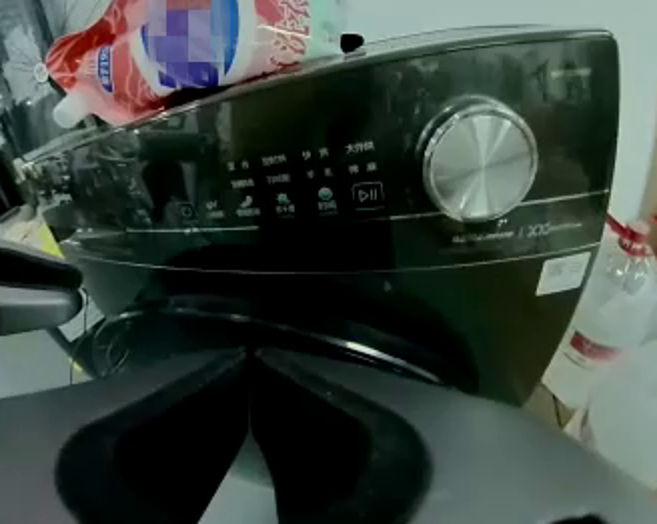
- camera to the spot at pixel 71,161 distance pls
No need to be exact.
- Estimated at 21 cm.
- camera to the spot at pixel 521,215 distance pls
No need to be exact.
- Estimated at 18 cm.
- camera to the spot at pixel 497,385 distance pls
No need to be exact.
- Estimated at 29 cm.
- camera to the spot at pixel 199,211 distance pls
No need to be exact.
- Estimated at 21 cm.
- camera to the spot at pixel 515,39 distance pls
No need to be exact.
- Estimated at 13 cm.
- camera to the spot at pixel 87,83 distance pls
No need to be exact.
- Estimated at 15 cm.
